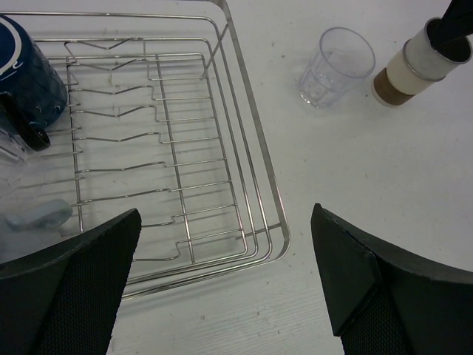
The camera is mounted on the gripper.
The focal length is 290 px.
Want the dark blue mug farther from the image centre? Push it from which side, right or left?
right
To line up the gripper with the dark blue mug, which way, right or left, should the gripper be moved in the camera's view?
left
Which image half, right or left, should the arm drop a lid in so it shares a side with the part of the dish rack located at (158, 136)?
left
